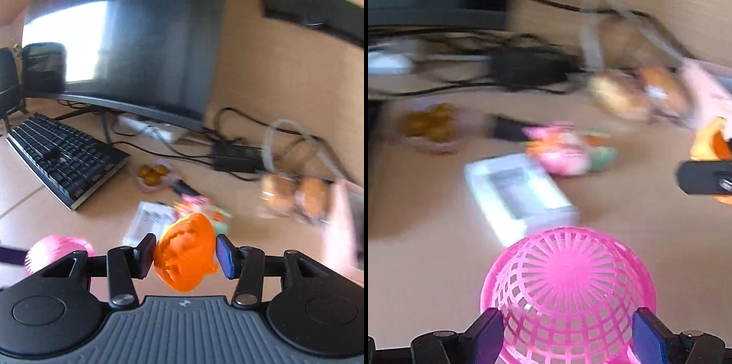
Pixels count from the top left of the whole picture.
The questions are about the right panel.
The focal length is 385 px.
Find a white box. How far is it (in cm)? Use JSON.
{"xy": [521, 195], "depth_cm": 27.5}
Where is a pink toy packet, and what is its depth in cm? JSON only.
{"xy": [559, 149], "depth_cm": 29.5}
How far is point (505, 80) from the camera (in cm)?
39.4
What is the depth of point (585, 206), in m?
0.30
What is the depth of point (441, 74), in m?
0.40
